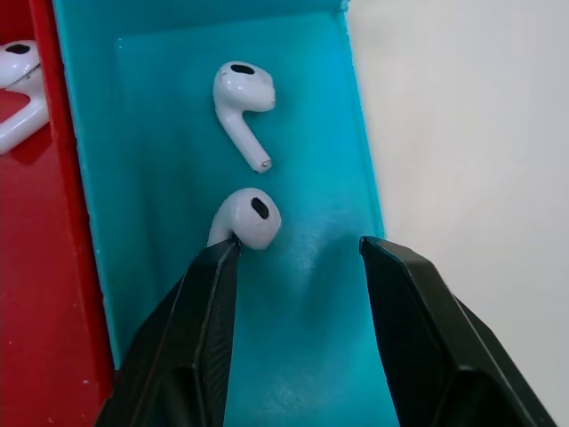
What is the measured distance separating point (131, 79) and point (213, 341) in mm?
82

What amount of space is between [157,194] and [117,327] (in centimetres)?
4.1

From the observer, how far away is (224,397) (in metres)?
0.07

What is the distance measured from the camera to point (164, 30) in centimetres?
10.4

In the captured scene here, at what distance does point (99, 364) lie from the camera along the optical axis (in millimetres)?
76

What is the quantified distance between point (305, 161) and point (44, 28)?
0.235 feet

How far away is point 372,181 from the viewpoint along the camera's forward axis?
0.361 ft

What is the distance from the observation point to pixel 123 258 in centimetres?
8.4

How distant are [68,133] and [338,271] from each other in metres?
0.08

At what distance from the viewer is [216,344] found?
0.07 meters

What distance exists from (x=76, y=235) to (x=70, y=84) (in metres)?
0.03

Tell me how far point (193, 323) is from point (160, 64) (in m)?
0.08

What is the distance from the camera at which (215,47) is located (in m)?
0.11

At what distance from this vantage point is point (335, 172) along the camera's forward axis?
0.361ft

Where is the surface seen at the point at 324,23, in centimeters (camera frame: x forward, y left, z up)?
(11.1, -1.4, 6.0)

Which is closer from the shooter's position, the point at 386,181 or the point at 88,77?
the point at 88,77

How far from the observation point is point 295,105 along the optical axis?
0.11m

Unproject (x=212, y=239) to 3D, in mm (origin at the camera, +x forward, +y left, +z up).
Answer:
(101, 20, -8)

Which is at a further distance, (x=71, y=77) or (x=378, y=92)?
(x=378, y=92)

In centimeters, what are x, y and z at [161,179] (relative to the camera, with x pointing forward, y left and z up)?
(10.4, 3.5, 1.0)
